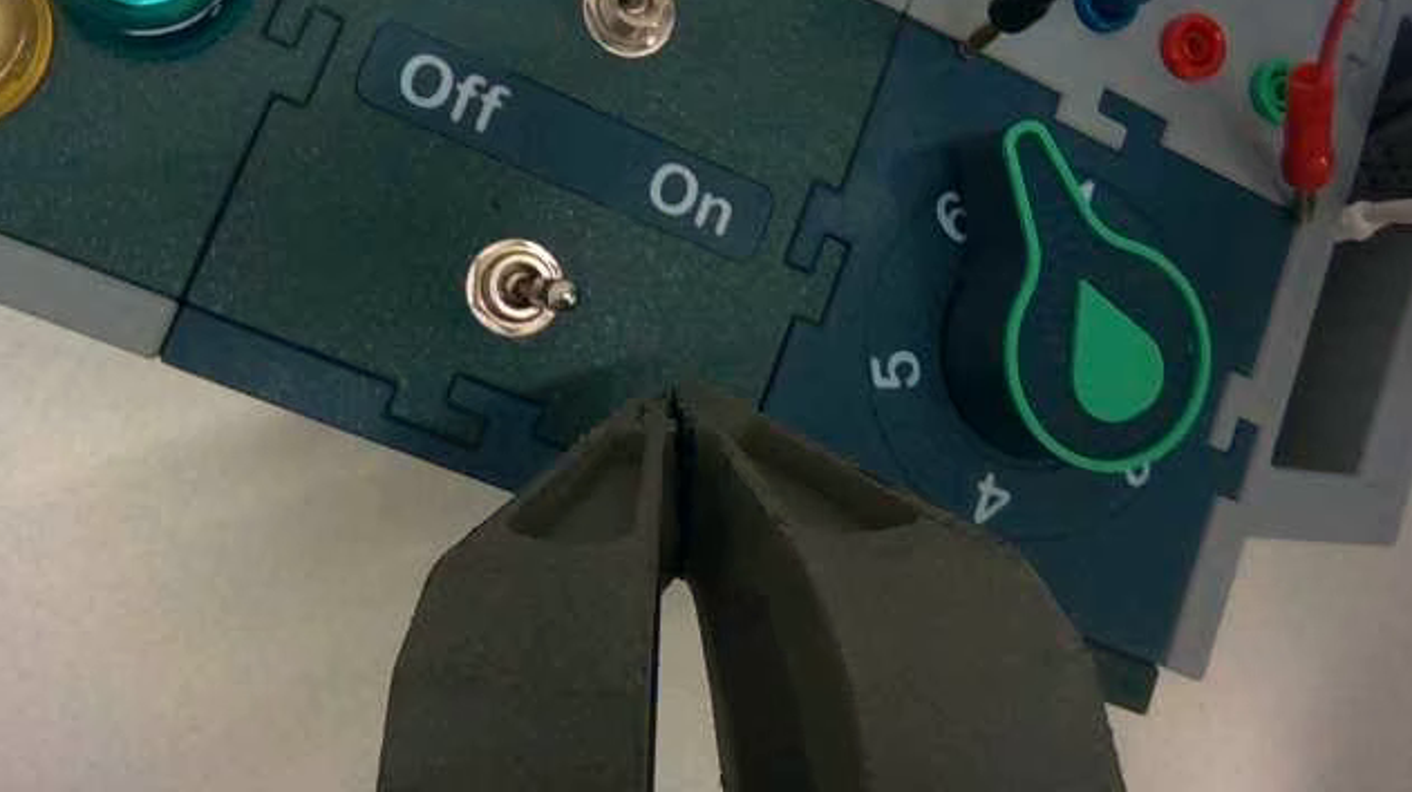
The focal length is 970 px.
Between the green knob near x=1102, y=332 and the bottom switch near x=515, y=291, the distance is 10 cm.
